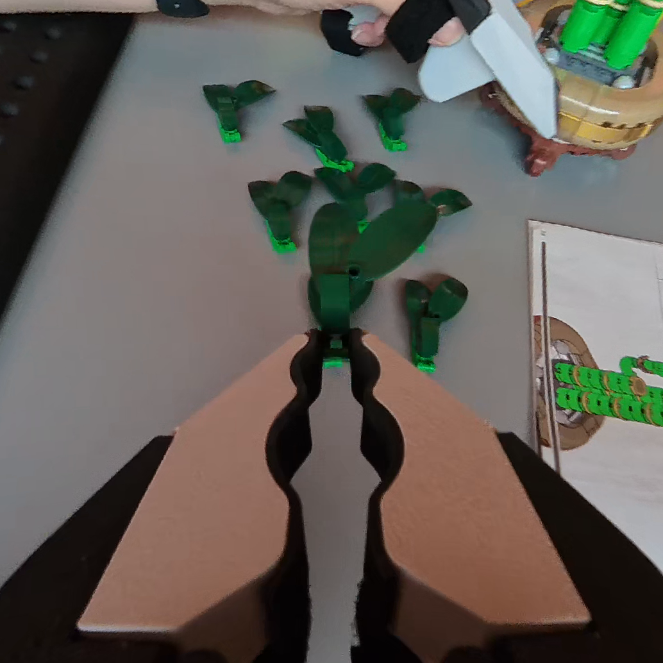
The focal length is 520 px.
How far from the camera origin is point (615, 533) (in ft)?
0.24

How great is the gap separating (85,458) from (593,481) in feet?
0.68

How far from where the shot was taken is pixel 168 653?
2.33 inches

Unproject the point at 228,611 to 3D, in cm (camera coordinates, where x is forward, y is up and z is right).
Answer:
(6.3, -3.6, -1.3)

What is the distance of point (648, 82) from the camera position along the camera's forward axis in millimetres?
277

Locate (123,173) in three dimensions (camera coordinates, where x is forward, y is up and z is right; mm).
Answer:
(284, 80, -108)

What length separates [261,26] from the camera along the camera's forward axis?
0.36m

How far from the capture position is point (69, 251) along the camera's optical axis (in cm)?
25.6

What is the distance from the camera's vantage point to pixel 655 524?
0.20m

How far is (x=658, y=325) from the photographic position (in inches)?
10.25

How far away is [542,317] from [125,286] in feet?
0.67

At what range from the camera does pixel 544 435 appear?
0.723 ft
